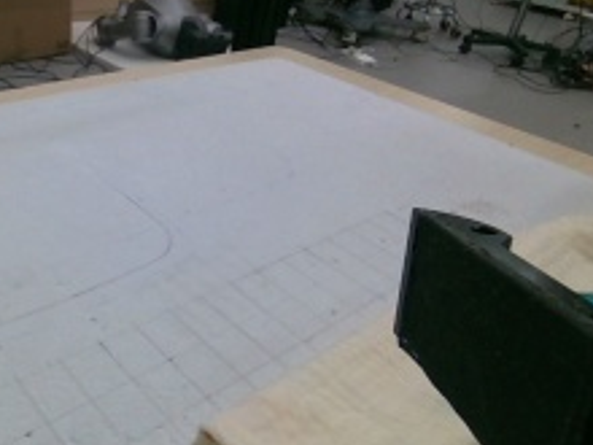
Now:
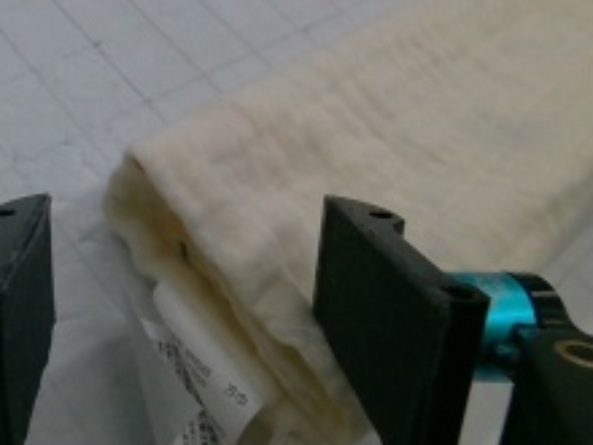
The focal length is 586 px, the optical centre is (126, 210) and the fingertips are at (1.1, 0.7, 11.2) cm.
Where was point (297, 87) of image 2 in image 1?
[301, 384]
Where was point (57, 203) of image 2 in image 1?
out of view
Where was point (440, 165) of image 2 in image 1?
[400, 424]
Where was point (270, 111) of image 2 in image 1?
[285, 400]
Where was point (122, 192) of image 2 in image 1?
out of view
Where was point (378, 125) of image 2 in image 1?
[356, 404]
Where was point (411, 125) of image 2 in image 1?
[378, 402]
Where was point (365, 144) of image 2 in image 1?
[348, 415]
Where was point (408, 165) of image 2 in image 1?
[378, 425]
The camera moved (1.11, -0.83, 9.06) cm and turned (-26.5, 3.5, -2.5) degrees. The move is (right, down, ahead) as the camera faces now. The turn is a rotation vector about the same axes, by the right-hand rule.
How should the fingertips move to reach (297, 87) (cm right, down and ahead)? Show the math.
Match in image 1: (301, 384)
Lens distortion: small
Corrected for the turn = (301, 384) rotated by (26.5, -3.5, 2.5) degrees = (256, 113)
Parallax in x = 256 - 297 = -41 px
Pixels from centre = 256 - 126 = 130 px
Depth = (focal length × move right - pixels from centre × move ahead) / parallax = (586 × 1.11 - 130 × 9.06) / (-41) = (650.46 - 1177.8) / (-41) = -527.34 / (-41) = 12.9 cm
Right of the camera = (x - centre x) × depth / focal length = (297 - 126) × 12.9 / 586 = 3.8 cm
Down from the camera = (y - centre y) × depth / focal length = (87 - 210) × 12.9 / 586 = -2.7 cm
From the fingertips = (right, down, depth) - fingertips = (3.8, -2.7, 12.9) - (1.1, 0.7, 11.2) = (2.7, -3.4, 1.7) cm
Would the fingertips close on that exact spot? no
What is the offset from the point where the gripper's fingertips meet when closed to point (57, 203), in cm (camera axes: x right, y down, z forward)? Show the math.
Match in image 1: out of view, so can't triangulate
Estimated depth ≈ 13.1 cm
Right of the camera = (x - centre x) × depth / focal length = (57 - 126) × 13.1 / 586 = -1.5 cm
Down from the camera = (y - centre y) × depth / focal length = (203 - 210) × 13.1 / 586 = -0.2 cm
From the fingertips = (right, down, depth) - fingertips = (-1.5, -0.2, 13.1) - (1.1, 0.7, 11.2) = (-2.6, -0.9, 1.9) cm
Would the fingertips close on that exact spot? no
